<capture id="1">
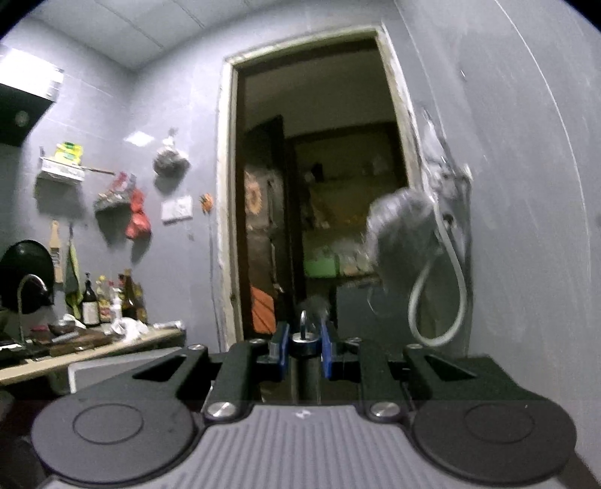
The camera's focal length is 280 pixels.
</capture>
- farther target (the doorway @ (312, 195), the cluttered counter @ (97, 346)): The doorway
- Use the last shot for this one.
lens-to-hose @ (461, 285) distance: 70.7 centimeters
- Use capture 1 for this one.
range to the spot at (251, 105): 188.4 centimeters
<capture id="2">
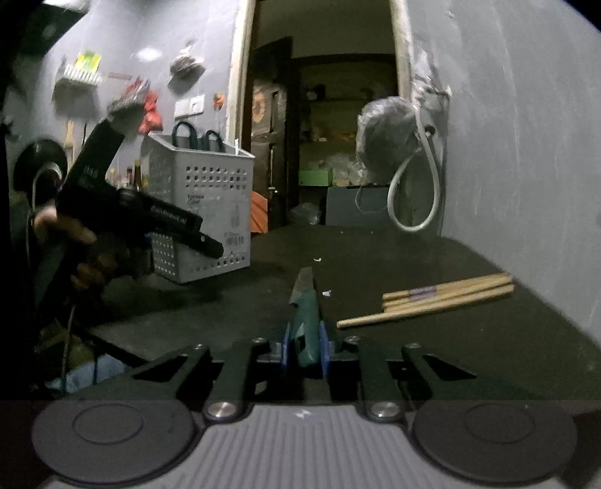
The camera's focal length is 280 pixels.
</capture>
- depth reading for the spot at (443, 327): 20.5 centimeters
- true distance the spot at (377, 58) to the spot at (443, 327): 252.0 centimeters
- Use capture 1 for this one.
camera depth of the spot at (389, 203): 71.9 centimeters
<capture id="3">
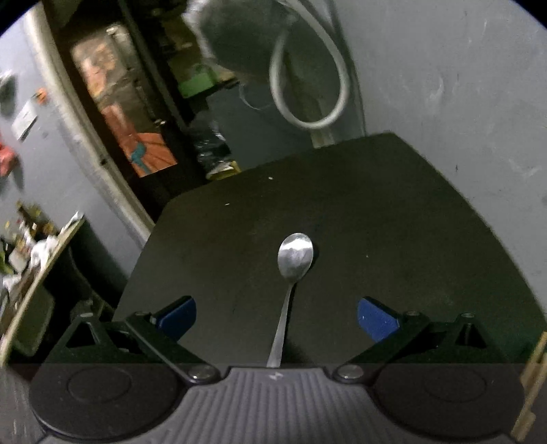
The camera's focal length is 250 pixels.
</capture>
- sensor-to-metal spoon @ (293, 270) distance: 25.1 centimeters
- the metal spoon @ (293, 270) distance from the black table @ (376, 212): 11.5 centimeters
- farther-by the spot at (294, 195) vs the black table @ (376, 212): 8.0 centimeters
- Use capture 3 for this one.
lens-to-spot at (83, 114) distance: 62.7 centimeters
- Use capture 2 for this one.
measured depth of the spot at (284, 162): 188.1 centimeters
